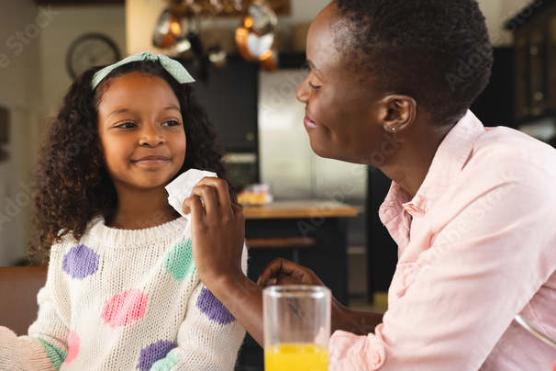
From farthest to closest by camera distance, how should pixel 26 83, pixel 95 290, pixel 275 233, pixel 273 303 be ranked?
1. pixel 26 83
2. pixel 275 233
3. pixel 95 290
4. pixel 273 303

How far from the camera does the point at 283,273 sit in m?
1.26

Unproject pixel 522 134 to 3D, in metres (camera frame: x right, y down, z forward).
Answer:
(0.37, -0.08, 1.07)

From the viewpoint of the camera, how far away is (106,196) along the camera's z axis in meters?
1.64

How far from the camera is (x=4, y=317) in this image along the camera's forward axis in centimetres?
144

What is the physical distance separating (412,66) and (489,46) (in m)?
0.13

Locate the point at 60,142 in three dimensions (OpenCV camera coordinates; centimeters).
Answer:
(-50, -10, 159)

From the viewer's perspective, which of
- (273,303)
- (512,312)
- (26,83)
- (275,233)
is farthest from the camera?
(26,83)

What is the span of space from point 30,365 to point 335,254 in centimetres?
276

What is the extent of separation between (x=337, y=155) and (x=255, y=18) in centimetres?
361

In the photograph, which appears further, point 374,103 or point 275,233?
point 275,233

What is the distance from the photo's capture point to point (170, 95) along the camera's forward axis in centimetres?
154

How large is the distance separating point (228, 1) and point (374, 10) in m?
4.30

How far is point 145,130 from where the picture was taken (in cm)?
147

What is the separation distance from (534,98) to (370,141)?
15.4 ft

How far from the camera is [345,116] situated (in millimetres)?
1111

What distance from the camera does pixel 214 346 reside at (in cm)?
125

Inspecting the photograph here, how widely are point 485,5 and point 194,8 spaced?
11.4 feet

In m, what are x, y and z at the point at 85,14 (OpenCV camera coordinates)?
(-2.40, -2.13, 8.75)

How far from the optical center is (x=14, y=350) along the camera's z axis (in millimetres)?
1229

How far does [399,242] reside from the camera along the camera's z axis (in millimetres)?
1266

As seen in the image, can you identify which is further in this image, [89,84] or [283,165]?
[283,165]

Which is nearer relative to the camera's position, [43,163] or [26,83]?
[43,163]
